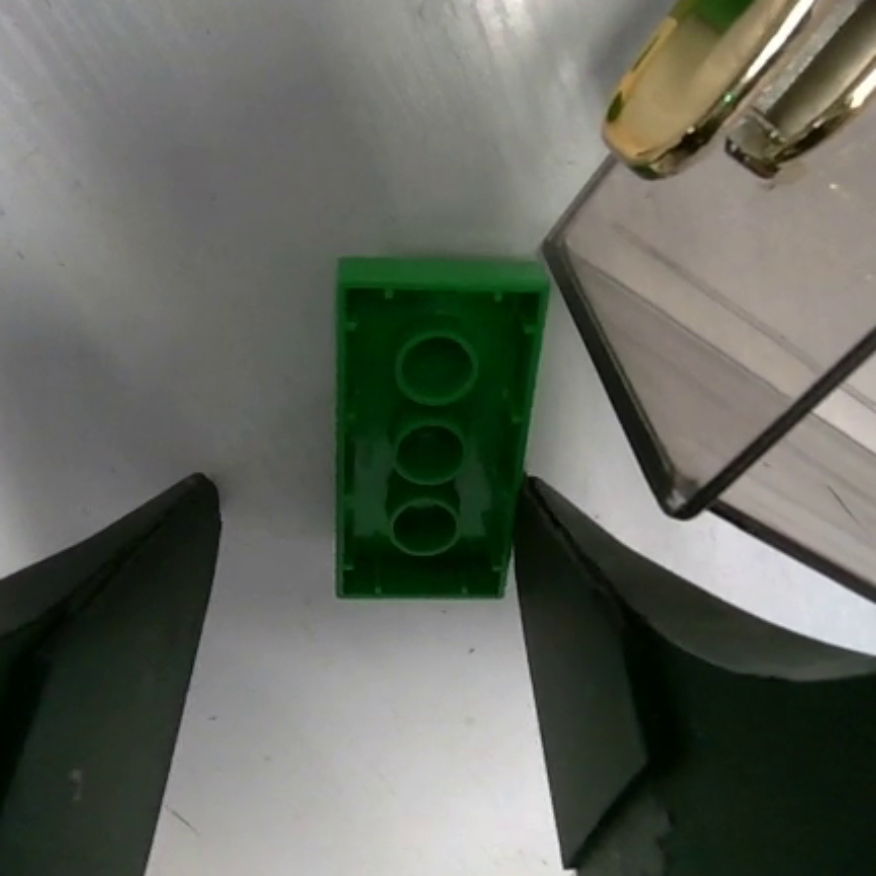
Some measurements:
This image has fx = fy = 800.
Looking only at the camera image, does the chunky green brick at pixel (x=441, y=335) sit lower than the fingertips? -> No
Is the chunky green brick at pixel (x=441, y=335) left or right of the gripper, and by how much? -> Right by 0.013 m
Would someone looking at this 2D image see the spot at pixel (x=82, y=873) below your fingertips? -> Yes
